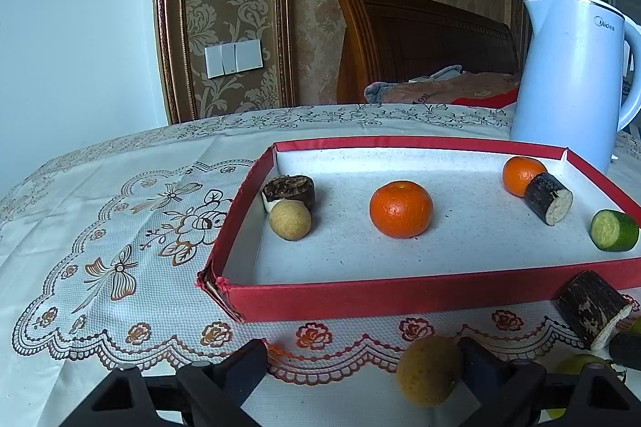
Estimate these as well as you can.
From the camera, how far is the big orange located at <401, 209> in mm? Answer: approximately 219 mm
How far away from the viewer does the brownish round fruit located at <429, 369> sit in mm? Answer: approximately 124 mm
How wide is the small tan fruit located at <290, 219> where the fingers would close on it in mm? Answer: approximately 28 mm
I need the width of the big orange located at <401, 209>. [mm] Answer: approximately 42 mm
How far is the tray located at <485, 250> away from the big orange located at <401, 209> in mm? Answer: approximately 65 mm
